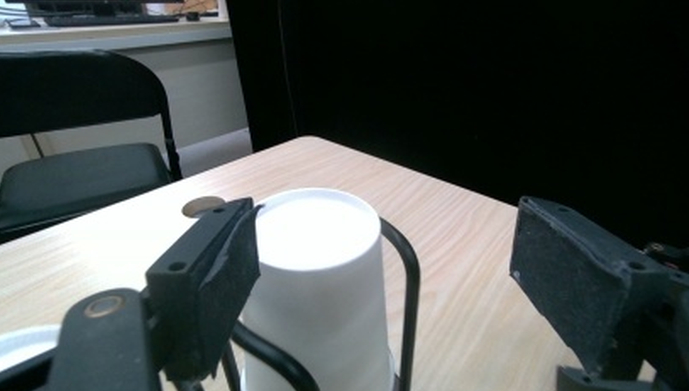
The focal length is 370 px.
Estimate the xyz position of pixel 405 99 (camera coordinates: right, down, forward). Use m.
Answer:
(0.191, -0.303, 1.152)

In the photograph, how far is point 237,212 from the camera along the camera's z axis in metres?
0.091

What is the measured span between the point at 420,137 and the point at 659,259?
0.976 m

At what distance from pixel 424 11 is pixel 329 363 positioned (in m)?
1.060

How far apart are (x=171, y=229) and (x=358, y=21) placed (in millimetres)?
998

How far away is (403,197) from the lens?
45.9 cm

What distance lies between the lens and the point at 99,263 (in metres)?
0.350

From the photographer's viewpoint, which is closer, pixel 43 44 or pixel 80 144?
pixel 43 44

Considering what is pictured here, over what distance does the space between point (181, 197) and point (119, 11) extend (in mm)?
1472

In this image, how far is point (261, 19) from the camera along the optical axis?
4.272ft

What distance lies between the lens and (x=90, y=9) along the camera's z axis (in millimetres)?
1452

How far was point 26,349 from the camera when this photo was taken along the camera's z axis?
81 millimetres

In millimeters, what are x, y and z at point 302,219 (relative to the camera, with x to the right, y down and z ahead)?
(-18, 10, 153)

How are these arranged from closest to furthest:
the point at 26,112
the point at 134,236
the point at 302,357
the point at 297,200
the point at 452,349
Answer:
the point at 302,357
the point at 297,200
the point at 452,349
the point at 134,236
the point at 26,112

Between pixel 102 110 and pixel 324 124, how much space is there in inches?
31.03

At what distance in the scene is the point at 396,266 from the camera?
348 millimetres

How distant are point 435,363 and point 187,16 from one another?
1690mm

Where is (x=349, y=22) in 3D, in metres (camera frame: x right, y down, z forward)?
(0.017, -0.560, 1.190)

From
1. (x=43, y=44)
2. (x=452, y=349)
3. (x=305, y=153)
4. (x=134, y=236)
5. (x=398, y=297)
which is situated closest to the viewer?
(x=452, y=349)

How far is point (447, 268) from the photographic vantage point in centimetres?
34.7

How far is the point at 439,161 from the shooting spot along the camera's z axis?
1148 mm

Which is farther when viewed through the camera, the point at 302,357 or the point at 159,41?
the point at 159,41

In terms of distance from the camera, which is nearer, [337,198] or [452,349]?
[337,198]
